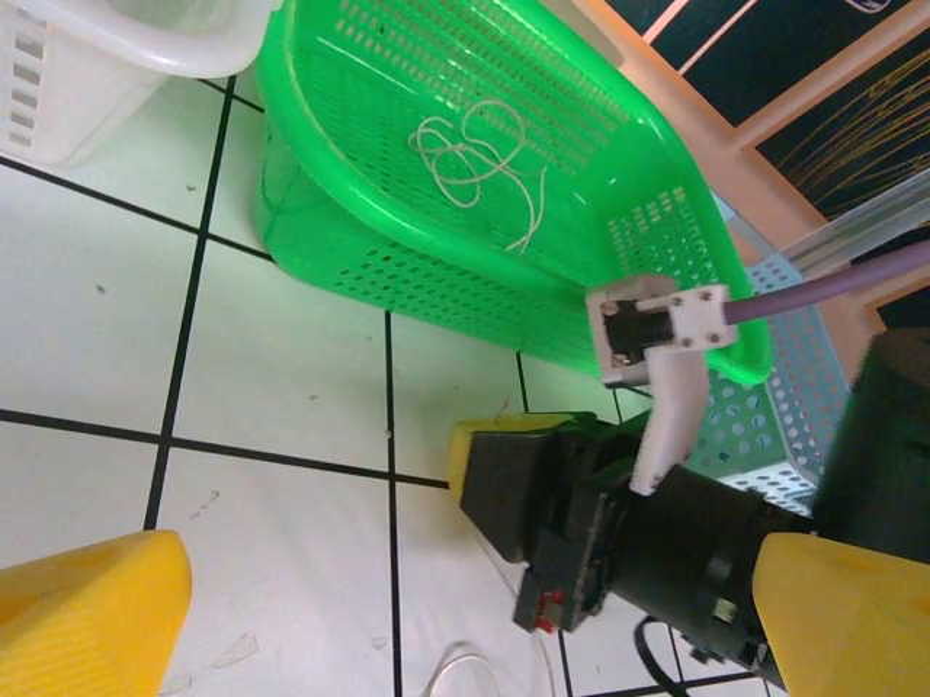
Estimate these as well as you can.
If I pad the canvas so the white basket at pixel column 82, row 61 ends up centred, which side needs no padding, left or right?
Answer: right
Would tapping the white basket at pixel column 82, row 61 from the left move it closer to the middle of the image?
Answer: yes
